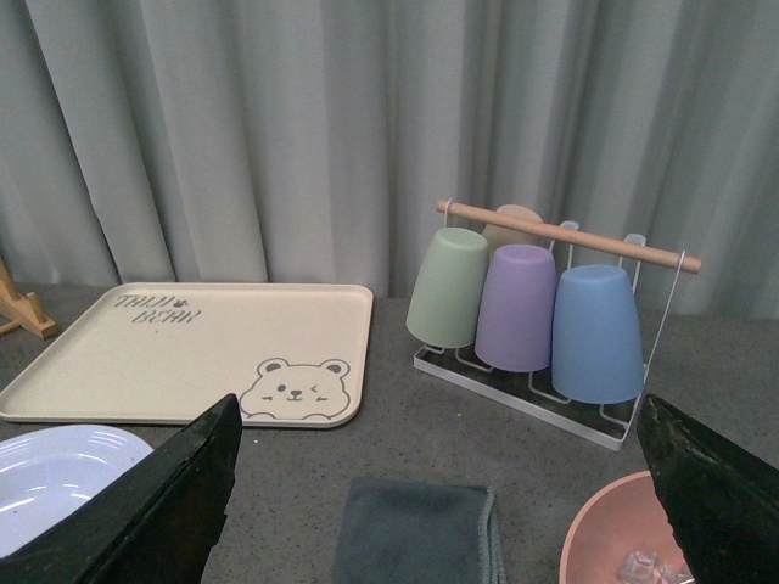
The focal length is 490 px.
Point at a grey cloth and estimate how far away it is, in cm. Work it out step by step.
Pixel: (420, 533)
Opposite edges: (341, 531), (498, 531)
Apparent size = 498 − 341 = 157 px
True size ≈ 11.9 cm
Distance from the camera = focal length × true size / apparent size = 490 × 11.9 / 157 = 37.1 cm
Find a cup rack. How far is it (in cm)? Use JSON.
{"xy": [570, 229], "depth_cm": 45.2}
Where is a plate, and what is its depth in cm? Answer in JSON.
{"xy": [55, 476], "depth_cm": 41.8}
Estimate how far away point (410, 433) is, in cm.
46.8
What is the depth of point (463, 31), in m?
0.525
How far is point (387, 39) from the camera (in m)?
0.554
